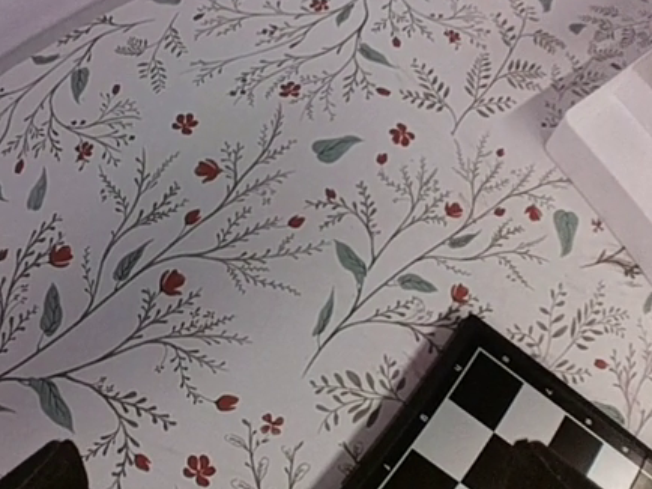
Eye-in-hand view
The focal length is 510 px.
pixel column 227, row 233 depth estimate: 29.4 cm
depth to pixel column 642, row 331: 28.8 cm
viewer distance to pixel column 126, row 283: 27.8 cm
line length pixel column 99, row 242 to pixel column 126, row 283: 3.2 cm
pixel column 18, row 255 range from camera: 27.8 cm
